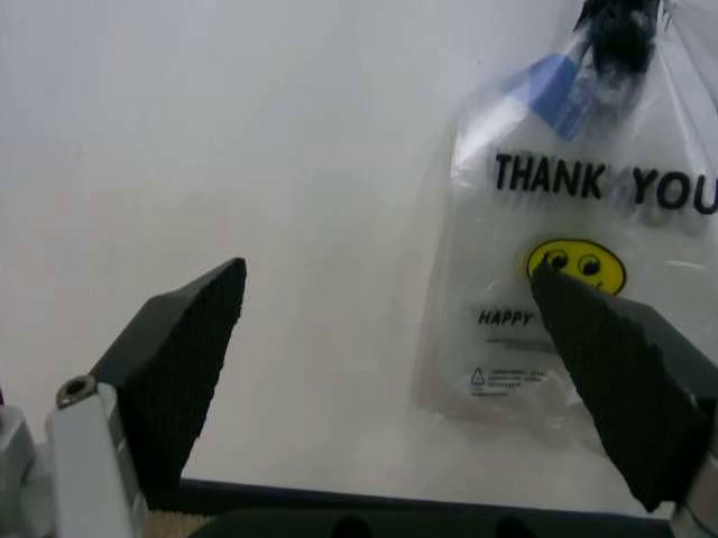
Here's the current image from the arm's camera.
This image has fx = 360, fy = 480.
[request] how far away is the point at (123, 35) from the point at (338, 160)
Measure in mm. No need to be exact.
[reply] 270
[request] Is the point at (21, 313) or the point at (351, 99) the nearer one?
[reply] point at (351, 99)
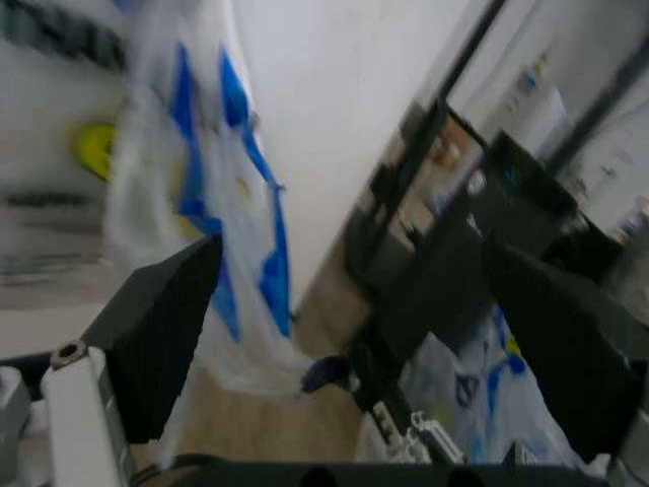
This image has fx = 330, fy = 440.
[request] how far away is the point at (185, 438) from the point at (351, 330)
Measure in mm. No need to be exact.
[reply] 612
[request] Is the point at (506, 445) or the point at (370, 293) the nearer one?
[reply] point at (506, 445)
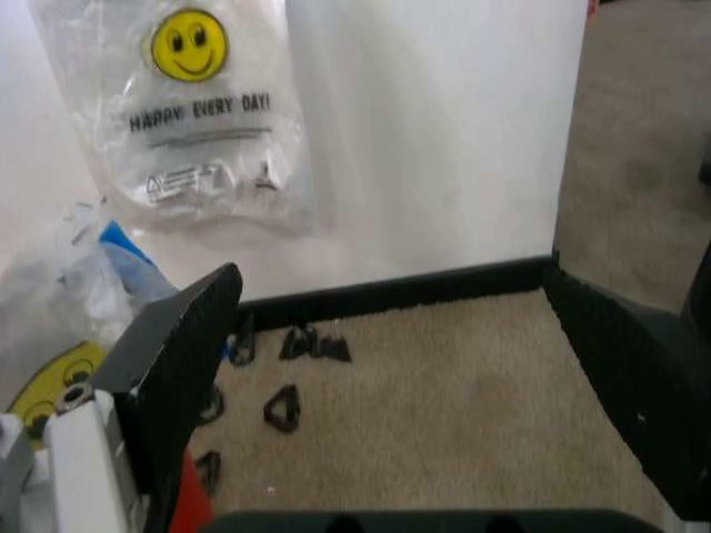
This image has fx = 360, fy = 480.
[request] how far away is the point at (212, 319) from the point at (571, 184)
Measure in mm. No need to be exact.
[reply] 973
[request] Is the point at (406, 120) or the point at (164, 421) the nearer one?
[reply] point at (164, 421)
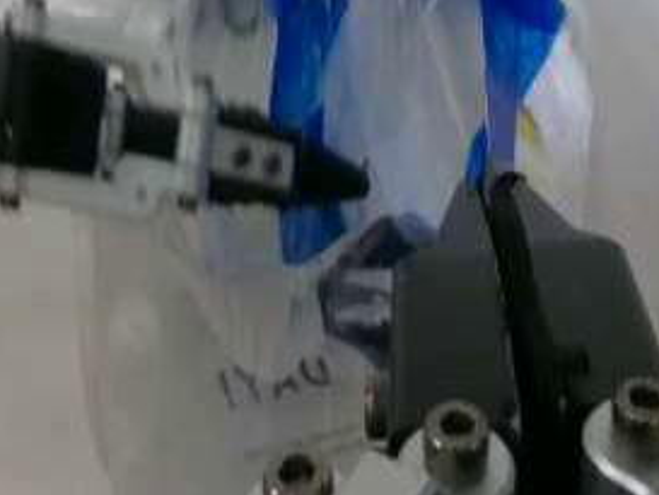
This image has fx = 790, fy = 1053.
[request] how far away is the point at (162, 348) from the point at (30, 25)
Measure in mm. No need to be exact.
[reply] 298
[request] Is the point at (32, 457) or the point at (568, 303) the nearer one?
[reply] point at (568, 303)
